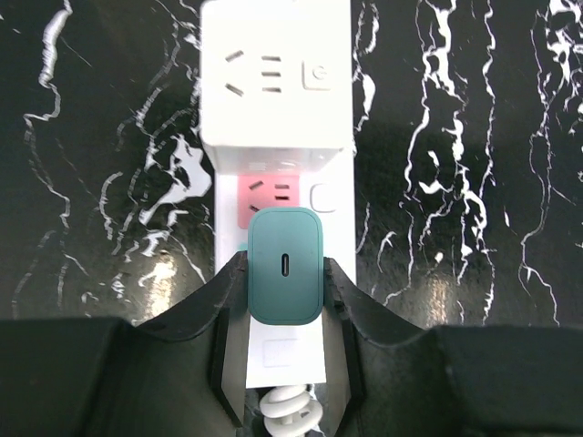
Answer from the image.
Input: I'd like the distance from the camera to the spot at pixel (164, 213). Use millimeters.
Output: 215
Input: Any idea how far the spot at pixel (292, 292) is from the spot at pixel (164, 213)? Use millimeters.
Output: 122
Input: What's the distance from my viewpoint to the spot at pixel (145, 314)? Use millimeters.
Output: 210
Input: In this picture, how far from the camera is the spot at pixel (292, 292)? Use millimeters.
Output: 125
